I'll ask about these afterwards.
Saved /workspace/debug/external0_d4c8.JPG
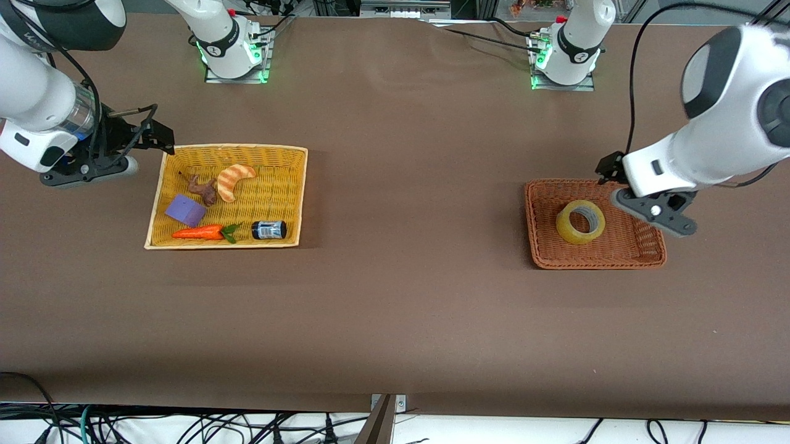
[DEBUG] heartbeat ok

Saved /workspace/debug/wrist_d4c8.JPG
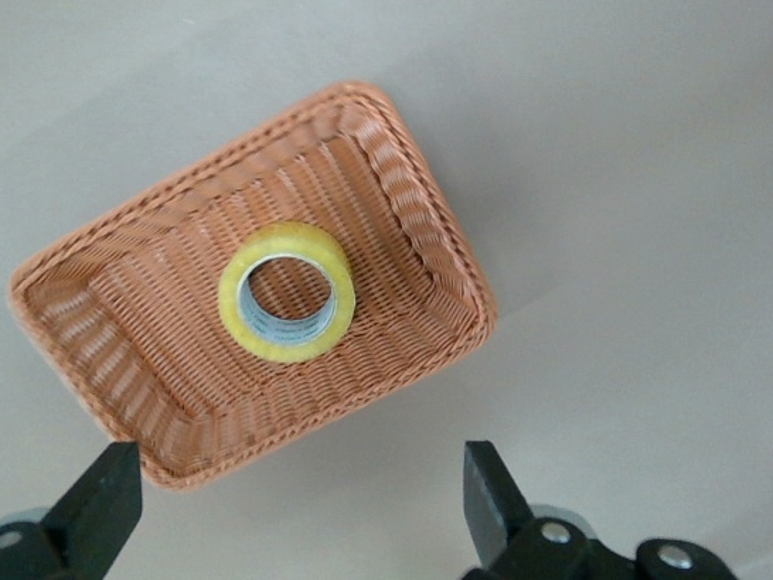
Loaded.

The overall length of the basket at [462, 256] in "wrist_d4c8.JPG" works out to 338mm.
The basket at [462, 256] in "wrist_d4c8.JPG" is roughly 241mm across.
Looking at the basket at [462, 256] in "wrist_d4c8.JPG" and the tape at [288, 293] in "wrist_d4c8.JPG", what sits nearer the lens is the basket.
